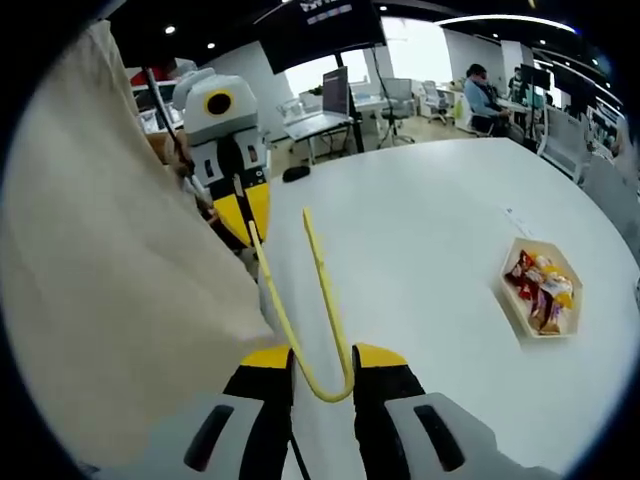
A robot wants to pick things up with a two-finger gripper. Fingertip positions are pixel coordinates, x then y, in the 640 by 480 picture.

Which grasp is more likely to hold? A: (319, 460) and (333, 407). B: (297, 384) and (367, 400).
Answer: B

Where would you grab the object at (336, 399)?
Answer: [[322, 416], [340, 362]]

